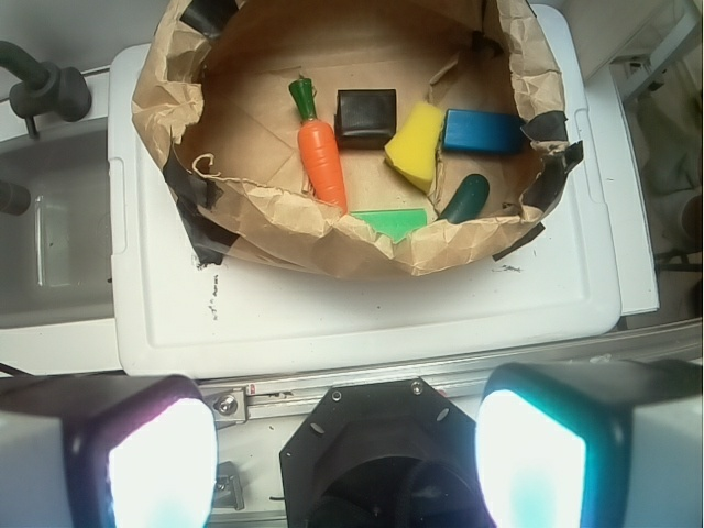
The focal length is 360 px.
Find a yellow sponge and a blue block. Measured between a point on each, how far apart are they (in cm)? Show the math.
Yellow sponge: pixel (409, 149), depth ≈ 27.3 cm
Blue block: pixel (485, 132), depth ≈ 27.7 cm
Gap in the image plane ≈ 6.3 cm
Depth gap = 27.7 - 27.3 = 0.4 cm
Distance = sqrt(gap in the image plane^2 + depth gap^2) = sqrt(6.3^2 + 0.4^2) = 6.3 cm
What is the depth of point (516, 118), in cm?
27.4
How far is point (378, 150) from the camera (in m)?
0.30
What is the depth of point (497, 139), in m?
0.28
